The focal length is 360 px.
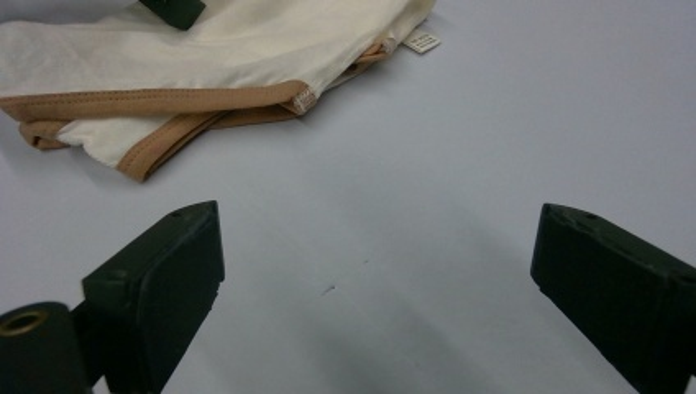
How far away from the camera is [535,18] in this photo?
0.775ft

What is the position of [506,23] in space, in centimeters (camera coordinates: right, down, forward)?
(10.5, -11.4, 23.4)

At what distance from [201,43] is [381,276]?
0.185 meters

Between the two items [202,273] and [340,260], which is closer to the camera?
[202,273]

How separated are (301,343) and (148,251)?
3.24 inches

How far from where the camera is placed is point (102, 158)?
165 mm

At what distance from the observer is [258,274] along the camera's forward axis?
146mm

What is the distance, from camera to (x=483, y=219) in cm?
15.7

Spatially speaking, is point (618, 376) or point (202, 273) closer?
point (202, 273)

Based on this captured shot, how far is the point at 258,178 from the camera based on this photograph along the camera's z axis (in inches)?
6.75

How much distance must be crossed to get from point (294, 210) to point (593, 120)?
163mm

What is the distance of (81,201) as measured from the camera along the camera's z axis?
0.167m

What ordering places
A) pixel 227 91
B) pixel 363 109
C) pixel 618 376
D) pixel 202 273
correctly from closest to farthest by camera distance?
pixel 202 273 < pixel 618 376 < pixel 227 91 < pixel 363 109

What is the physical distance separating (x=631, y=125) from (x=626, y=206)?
2.10 inches

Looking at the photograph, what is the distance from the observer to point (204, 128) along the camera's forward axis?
0.187 meters

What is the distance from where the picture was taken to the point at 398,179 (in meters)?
0.169

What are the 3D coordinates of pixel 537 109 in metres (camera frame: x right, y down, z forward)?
(0.103, -0.047, 0.192)
